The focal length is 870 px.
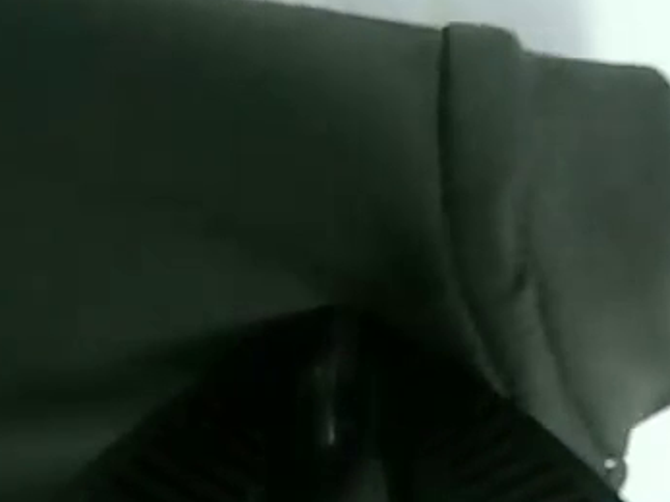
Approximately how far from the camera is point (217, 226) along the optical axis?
0.418ft

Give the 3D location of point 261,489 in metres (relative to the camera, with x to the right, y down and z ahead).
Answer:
(-0.008, 0.026, 0.098)

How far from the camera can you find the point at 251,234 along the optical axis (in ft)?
0.420

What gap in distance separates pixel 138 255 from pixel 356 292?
32mm

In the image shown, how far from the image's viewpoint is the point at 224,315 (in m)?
0.131

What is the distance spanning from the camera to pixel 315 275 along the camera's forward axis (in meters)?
0.130

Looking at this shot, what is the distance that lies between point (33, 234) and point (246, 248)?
1.14 inches

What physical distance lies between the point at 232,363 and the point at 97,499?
0.030 meters

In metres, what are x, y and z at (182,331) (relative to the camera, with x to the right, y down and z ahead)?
(-0.022, 0.012, 0.131)

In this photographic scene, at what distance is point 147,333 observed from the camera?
0.130 m

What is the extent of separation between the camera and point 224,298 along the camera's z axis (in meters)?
0.130

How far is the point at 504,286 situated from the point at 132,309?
0.054 meters

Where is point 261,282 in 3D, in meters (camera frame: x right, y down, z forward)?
(-0.011, 0.005, 0.130)

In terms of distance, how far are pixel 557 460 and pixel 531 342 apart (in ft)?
0.103

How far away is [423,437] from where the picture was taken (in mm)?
106

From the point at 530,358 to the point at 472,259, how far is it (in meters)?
0.018

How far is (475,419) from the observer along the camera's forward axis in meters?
0.109

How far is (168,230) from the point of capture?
127mm
